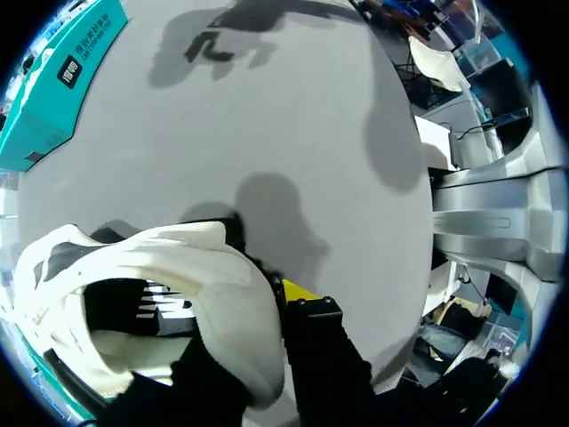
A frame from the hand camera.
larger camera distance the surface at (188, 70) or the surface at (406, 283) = The surface at (406, 283)
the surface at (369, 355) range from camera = 22.8 centimetres
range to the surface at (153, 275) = 7.4 centimetres
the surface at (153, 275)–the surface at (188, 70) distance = 26.4 centimetres
